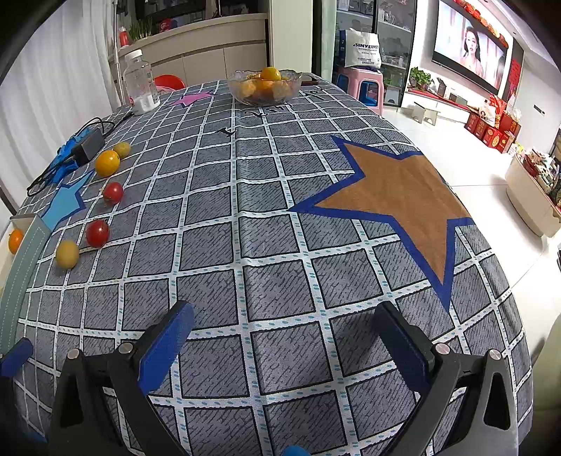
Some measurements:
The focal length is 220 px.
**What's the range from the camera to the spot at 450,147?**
around 53.7 inches

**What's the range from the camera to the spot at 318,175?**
around 7.1 inches

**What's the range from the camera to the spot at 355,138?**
around 8.6 inches

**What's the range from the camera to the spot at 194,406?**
around 3.1 inches

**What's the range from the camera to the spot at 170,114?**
around 12.1 inches

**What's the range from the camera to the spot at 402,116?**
around 64.9 inches

